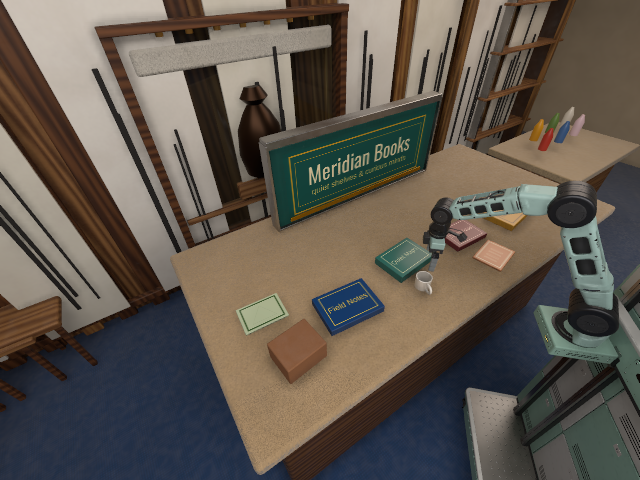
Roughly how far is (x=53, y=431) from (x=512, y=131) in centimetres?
518.3

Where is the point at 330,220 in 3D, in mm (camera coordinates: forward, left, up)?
(1687, -58, 107)

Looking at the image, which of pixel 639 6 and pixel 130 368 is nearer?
pixel 130 368

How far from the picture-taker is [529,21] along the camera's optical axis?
2913 mm

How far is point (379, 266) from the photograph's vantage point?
4.619 ft

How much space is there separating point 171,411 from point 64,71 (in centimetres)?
185.2

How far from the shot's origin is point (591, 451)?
1098 millimetres

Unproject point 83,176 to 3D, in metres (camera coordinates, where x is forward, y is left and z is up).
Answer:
(1.693, 1.303, 0.350)

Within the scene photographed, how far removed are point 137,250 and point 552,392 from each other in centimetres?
246.2

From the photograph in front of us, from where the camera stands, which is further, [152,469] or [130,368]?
[130,368]

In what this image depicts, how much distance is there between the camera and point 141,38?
4.754 ft

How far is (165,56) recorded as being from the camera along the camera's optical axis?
152.8 cm

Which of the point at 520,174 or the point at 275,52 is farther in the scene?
the point at 520,174

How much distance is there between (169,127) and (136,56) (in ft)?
1.162

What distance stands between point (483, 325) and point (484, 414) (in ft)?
1.563

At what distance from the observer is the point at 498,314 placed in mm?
1910

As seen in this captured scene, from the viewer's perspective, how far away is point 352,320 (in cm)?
116.0

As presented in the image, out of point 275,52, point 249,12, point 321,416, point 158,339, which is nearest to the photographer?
point 321,416

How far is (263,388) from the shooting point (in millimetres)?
1015

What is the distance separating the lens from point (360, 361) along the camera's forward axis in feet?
3.526

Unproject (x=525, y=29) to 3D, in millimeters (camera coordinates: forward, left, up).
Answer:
(2944, -1968, 2016)

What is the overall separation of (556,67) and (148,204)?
5192mm

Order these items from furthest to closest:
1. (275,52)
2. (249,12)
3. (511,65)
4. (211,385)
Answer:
(511,65) → (211,385) → (275,52) → (249,12)
